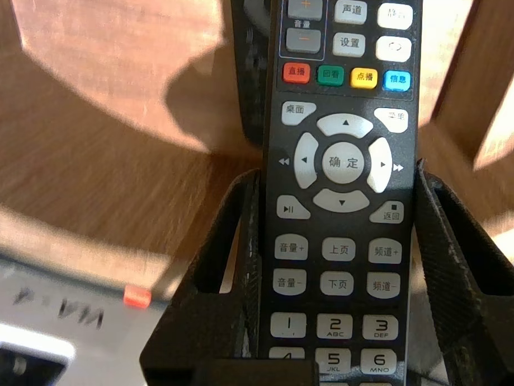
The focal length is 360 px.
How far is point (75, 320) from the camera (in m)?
0.25
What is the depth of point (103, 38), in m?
0.21
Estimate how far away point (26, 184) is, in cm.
16.3
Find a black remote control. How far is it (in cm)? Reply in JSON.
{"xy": [345, 32], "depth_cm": 9.4}
